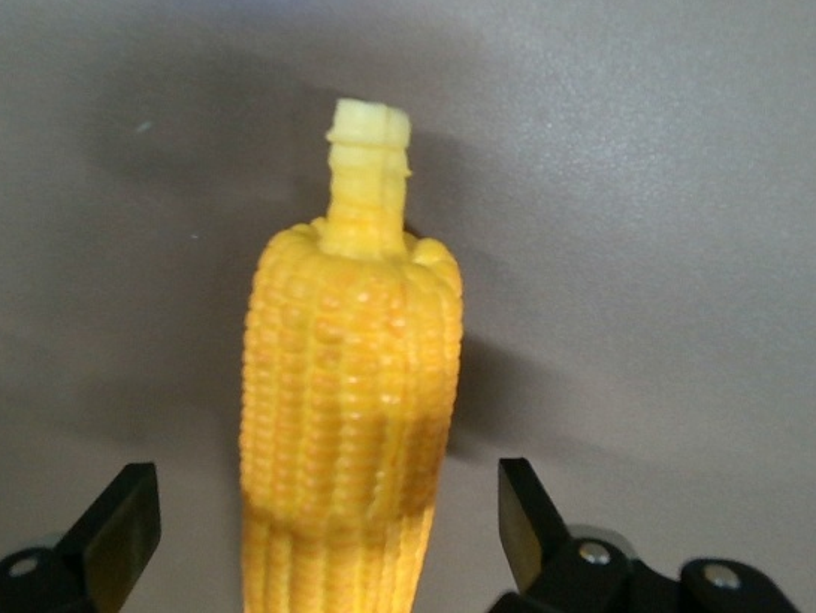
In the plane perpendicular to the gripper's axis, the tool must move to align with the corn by 1cm right and 4cm up.
